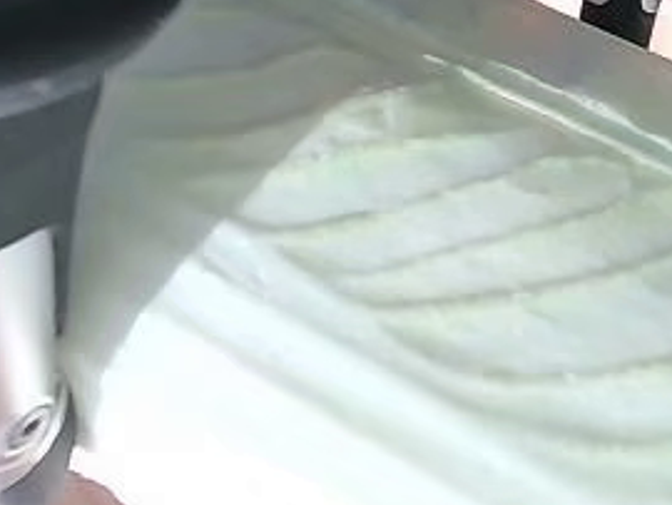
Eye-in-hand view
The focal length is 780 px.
> Please report the distance between the lens and the spot at pixel (464, 332). Reply in plain English.
Seen from the camera, the spot at pixel (464, 332) lies at a depth of 8.7 cm.
> How far into the scene is the spot at pixel (78, 371), counting from the camera? Reply in plain English.
The camera's distance to the spot at pixel (78, 371) comes out to 9.7 cm.
> i need the depth for the spot at pixel (596, 409)
Reply in plain English.
From the viewpoint of this photo, the spot at pixel (596, 409) is 8.4 cm away.
> camera to the spot at pixel (611, 449) distance pls
Reply in plain English.
The scene depth at the spot at pixel (611, 449) is 8.3 cm.
